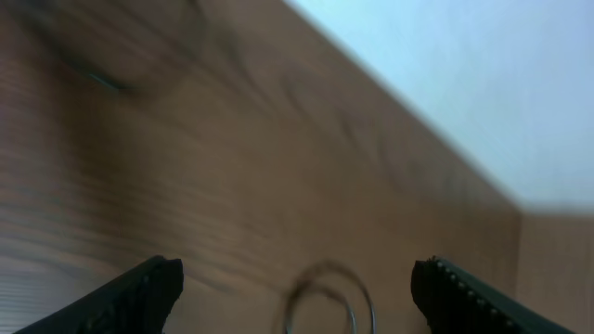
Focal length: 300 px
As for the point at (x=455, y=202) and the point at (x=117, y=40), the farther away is the point at (x=455, y=202).
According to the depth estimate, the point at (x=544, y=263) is 892 millimetres from the camera.
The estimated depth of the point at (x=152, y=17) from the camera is 274 millimetres.
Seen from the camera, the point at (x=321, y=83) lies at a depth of 409 millimetres.
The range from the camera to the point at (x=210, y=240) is 306 millimetres.
